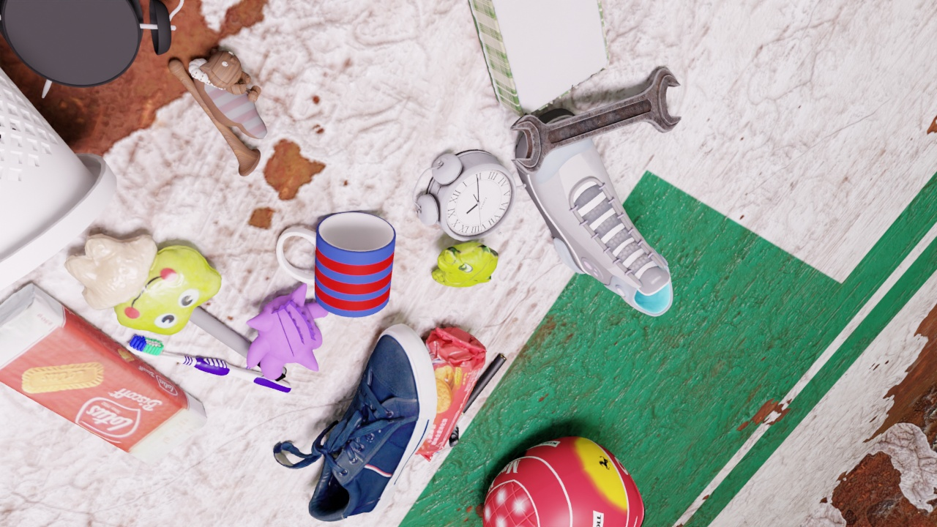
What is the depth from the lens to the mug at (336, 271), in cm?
65.3
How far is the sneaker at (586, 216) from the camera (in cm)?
73.4
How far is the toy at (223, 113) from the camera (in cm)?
53.3
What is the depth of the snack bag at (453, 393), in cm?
82.7
